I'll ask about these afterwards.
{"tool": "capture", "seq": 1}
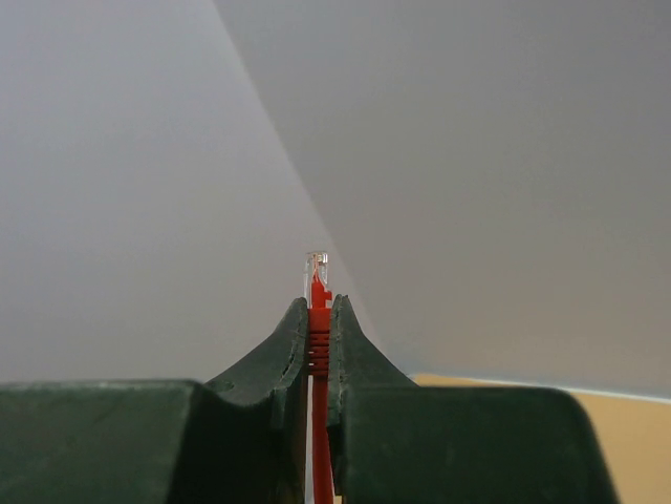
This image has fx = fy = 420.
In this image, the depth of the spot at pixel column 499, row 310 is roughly five hundred eighty-nine millimetres.
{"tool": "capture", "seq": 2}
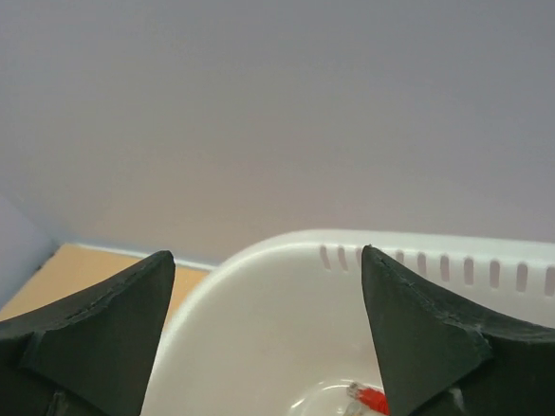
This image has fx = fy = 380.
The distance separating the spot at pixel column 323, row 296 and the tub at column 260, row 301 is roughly forty-three millimetres.
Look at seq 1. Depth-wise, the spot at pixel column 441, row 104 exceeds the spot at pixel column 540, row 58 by eighty-five millimetres.
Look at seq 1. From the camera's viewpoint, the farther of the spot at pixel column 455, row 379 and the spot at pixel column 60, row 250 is the spot at pixel column 455, row 379.
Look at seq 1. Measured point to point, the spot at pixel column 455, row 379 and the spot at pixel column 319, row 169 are four hundred twenty-four millimetres apart.
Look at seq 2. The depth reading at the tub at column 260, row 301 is two hundred fifty-one millimetres.
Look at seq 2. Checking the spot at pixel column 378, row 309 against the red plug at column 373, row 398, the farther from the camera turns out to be the red plug at column 373, row 398.
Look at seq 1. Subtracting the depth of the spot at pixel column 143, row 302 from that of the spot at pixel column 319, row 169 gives one hundred fifty-four millimetres.
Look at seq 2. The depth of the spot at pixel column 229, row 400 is two hundred sixty millimetres.
